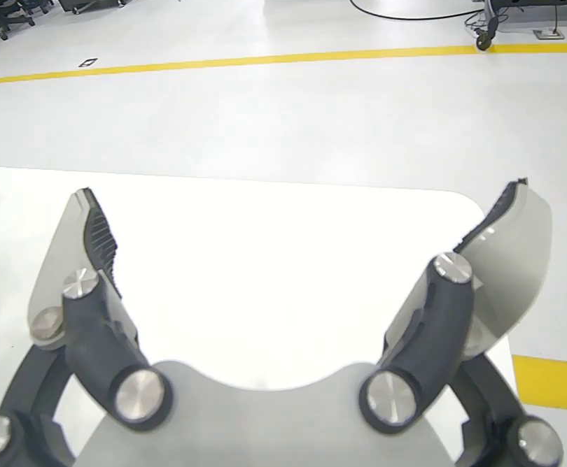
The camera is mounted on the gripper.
In camera coordinates, the point at (325, 242) has a depth of 12.8 inches.
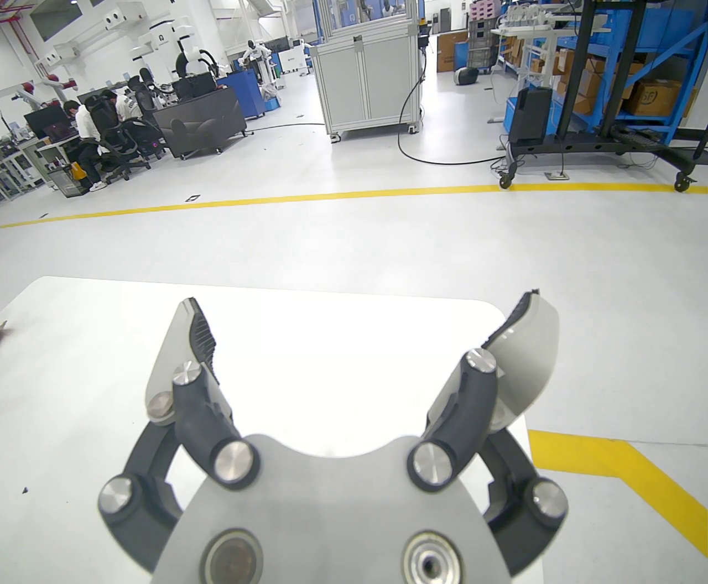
In camera coordinates, the point at (599, 117) has a depth of 65.2 inches.
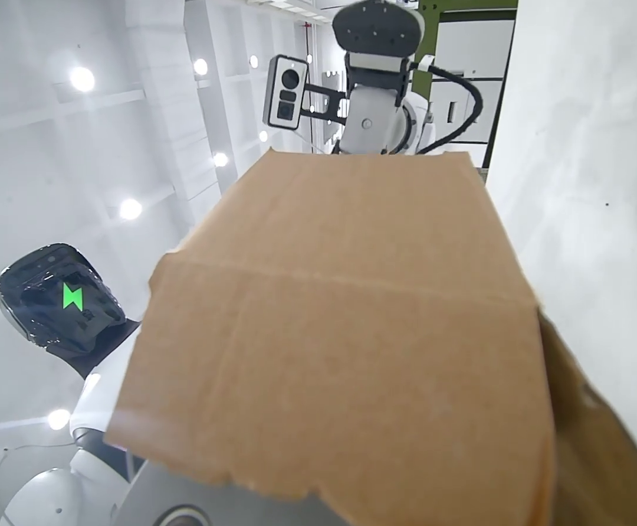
In camera coordinates, the point at (144, 270) has a depth of 171.6 inches.
